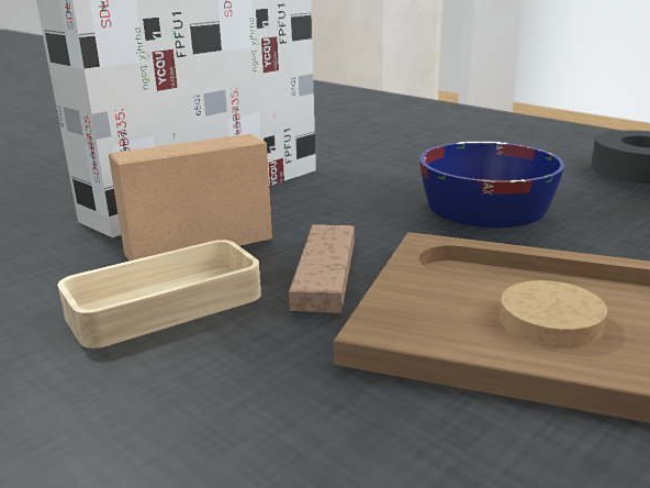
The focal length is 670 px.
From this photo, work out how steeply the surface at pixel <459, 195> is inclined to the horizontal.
78 degrees.
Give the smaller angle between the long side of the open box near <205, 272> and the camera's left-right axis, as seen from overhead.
33 degrees.
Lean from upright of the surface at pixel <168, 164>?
0 degrees.
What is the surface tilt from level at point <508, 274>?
0 degrees.
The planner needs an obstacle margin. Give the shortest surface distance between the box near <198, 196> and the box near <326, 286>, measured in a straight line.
2.2 cm.
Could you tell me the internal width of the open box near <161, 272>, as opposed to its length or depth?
3.3 cm.
